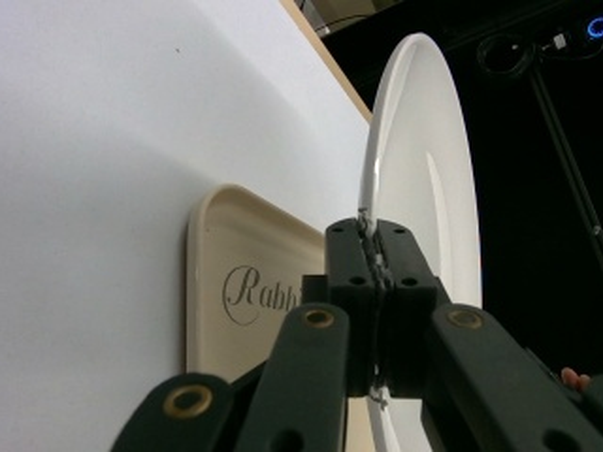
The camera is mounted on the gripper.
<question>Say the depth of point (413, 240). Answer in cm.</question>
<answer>11.6</answer>
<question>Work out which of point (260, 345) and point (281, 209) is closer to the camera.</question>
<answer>point (260, 345)</answer>
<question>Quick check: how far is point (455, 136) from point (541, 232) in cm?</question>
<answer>117.4</answer>
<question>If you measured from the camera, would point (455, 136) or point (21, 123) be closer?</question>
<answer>point (21, 123)</answer>
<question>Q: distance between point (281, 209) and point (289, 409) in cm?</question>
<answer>21.1</answer>
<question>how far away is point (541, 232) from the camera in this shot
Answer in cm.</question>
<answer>121.2</answer>
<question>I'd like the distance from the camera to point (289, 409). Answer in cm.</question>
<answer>5.2</answer>
